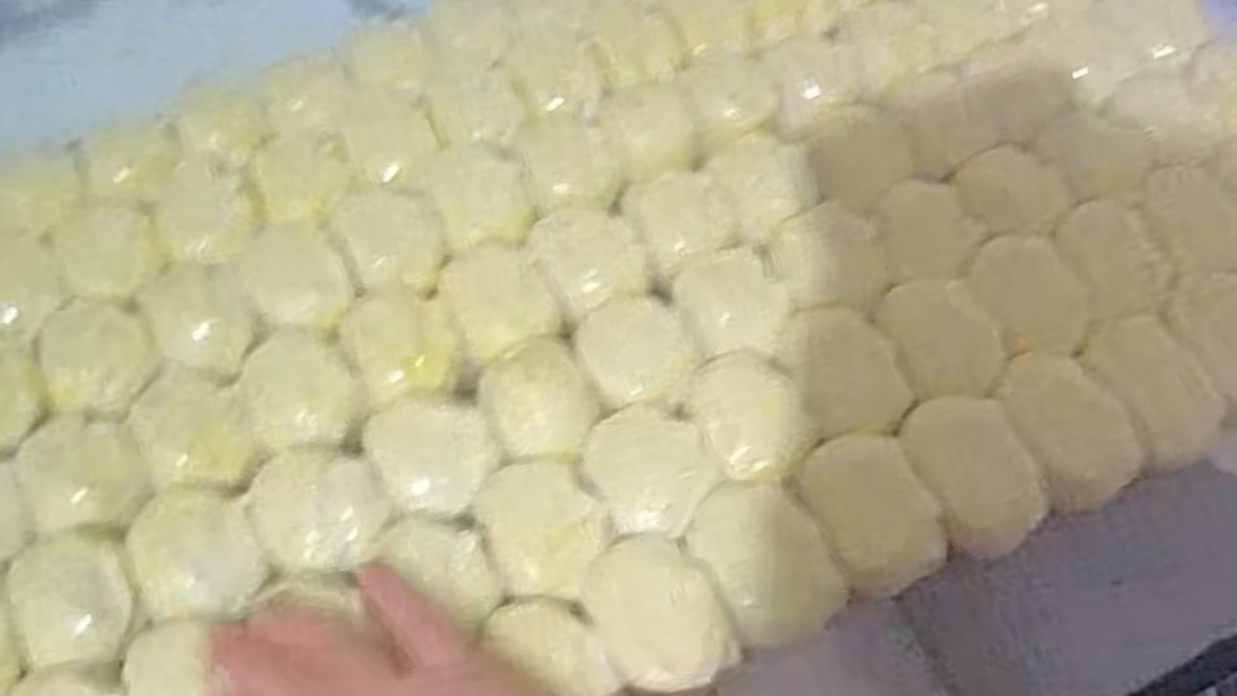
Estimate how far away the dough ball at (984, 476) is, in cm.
42.1
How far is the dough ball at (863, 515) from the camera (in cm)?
41.8
